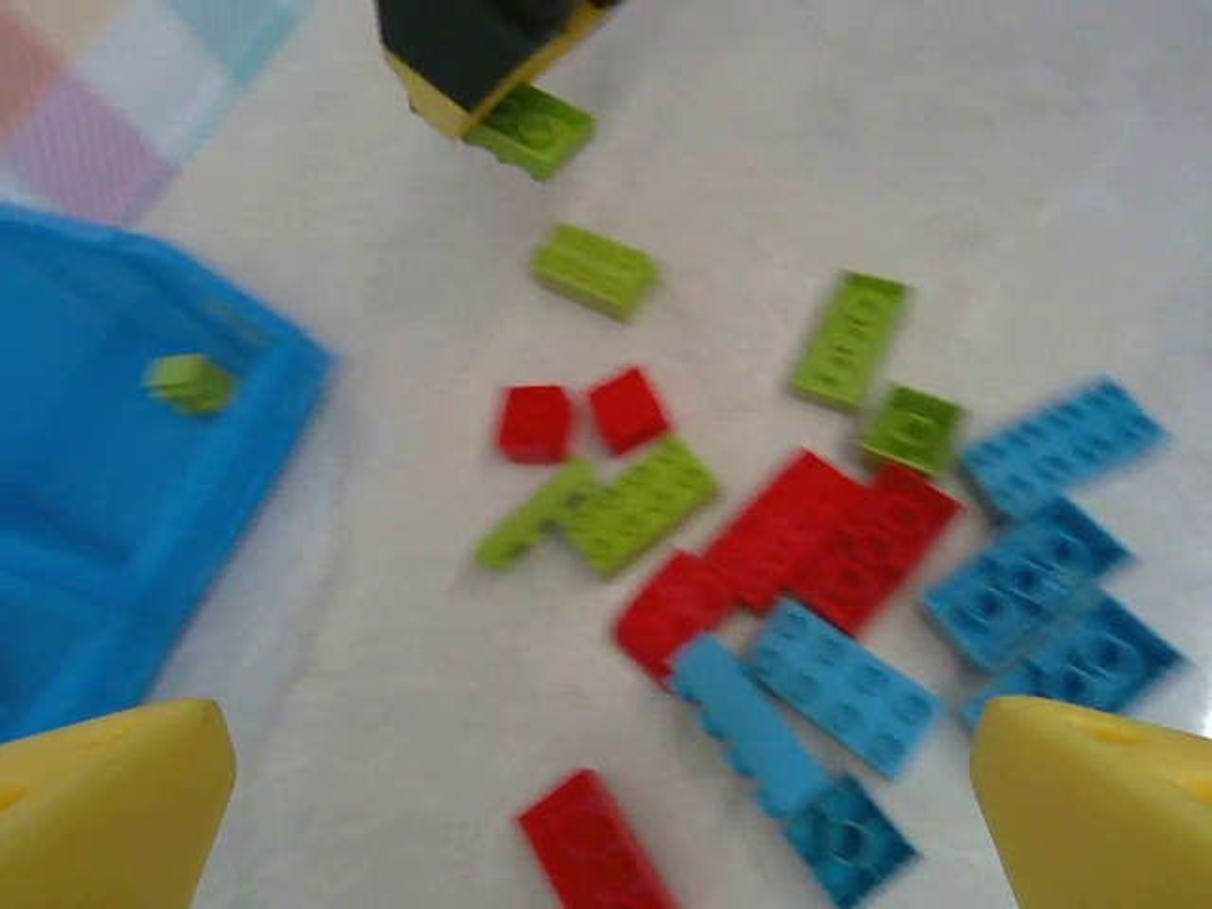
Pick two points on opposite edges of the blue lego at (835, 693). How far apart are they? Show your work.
Physical span ≈ 3.2 cm
Endpoints: (815, 723), (866, 649)
Span in pixels = √((866 - 815)² + (723 - 649)²) = 90 px
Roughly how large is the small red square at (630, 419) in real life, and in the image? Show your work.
Physical span ≈ 3.4 cm
Endpoints: (610, 379), (643, 444)
Span in pixels = √((643 - 610)² + (444 - 379)²) = 73 px
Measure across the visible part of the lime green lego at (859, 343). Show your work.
Physical span ≈ 3.2 cm
Endpoints: (819, 326), (883, 354)
Span in pixels = √((883 - 819)² + (354 - 326)²) = 70 px
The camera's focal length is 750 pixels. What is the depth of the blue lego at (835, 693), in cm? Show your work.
Depth = focal length · physical span / span in pixels = 750 · 3.2 / 90 = 26.7 cm
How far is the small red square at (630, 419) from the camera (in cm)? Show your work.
Depth = focal length · physical span / span in pixels = 750 · 3.4 / 73 = 34.9 cm
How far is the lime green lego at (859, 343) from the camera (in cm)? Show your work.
Depth = focal length · physical span / span in pixels = 750 · 3.2 / 70 = 34.3 cm
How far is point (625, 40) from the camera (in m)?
0.47
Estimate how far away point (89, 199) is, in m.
0.56
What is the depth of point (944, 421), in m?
0.29
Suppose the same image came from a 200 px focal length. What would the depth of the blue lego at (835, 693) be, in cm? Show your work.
Depth = focal length · physical span / span in pixels = 200 · 3.2 / 90 = 7.1 cm
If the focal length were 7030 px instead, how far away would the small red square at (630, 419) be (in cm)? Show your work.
Depth = focal length · physical span / span in pixels = 7030 · 3.4 / 73 = 327.4 cm
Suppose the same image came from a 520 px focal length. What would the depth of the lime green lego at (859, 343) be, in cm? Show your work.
Depth = focal length · physical span / span in pixels = 520 · 3.2 / 70 = 23.8 cm
